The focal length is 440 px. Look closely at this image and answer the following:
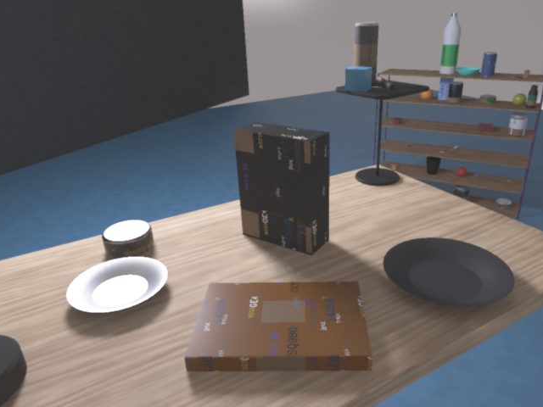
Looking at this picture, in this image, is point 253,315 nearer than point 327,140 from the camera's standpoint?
Yes

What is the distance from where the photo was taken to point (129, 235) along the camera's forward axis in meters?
0.785

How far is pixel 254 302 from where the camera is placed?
0.609 meters

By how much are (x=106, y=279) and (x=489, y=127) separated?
228.1 cm

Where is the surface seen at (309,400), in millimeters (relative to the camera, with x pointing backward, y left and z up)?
(-479, -42, -217)

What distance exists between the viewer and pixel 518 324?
5.304 ft

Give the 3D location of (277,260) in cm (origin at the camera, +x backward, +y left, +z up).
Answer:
(-74.6, -1.0, -9.8)

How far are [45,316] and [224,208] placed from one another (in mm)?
409

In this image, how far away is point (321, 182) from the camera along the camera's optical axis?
729mm

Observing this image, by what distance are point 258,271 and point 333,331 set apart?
0.678 feet

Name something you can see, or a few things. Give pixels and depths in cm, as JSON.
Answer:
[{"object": "can", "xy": [366, 47], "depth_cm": 96.3}, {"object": "block", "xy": [358, 79], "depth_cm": 93.1}, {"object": "book", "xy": [280, 328], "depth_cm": 55.6}]

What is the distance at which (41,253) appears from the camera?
81.3cm

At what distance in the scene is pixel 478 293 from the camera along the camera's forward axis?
0.624 m

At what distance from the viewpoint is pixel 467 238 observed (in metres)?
0.778

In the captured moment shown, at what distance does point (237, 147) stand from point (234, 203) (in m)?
0.231

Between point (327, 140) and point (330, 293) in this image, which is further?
point (327, 140)

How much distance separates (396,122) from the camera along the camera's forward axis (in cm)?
259.4
